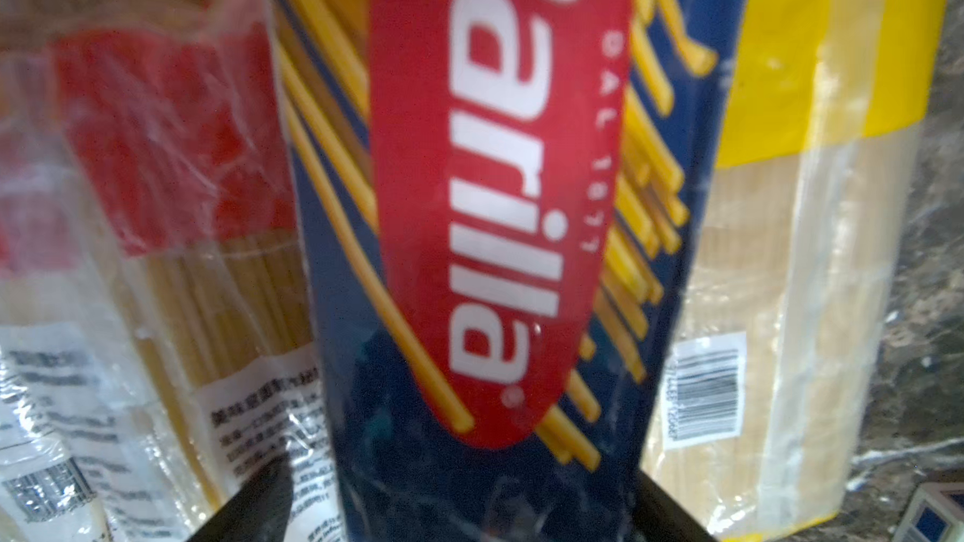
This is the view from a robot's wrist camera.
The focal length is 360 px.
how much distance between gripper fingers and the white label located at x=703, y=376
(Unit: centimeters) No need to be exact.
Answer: I estimate 8 centimeters.
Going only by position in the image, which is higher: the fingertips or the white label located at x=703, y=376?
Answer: The white label located at x=703, y=376 is higher in the image.
